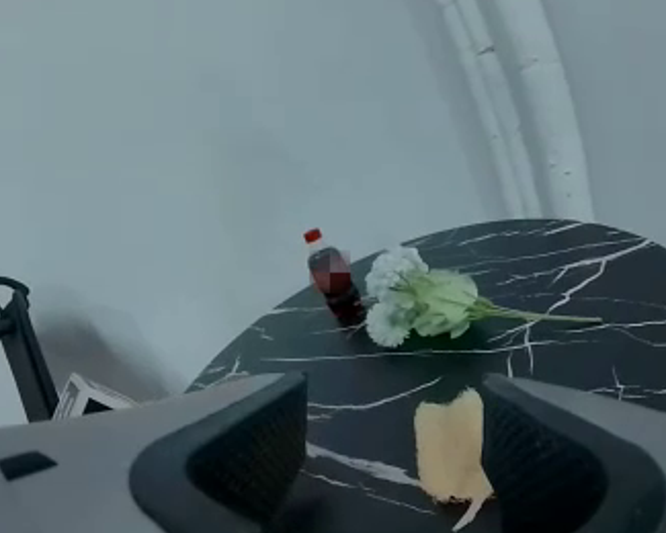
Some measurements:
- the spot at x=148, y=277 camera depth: 90.0 centimetres.
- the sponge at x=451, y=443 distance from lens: 22.5 centimetres.
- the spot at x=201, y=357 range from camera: 98.1 centimetres.
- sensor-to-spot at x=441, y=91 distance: 86.7 centimetres.
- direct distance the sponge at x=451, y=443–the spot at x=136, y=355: 103.9 centimetres.
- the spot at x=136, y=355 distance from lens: 94.8 centimetres.
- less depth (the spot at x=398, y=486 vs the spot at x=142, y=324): The spot at x=398, y=486.
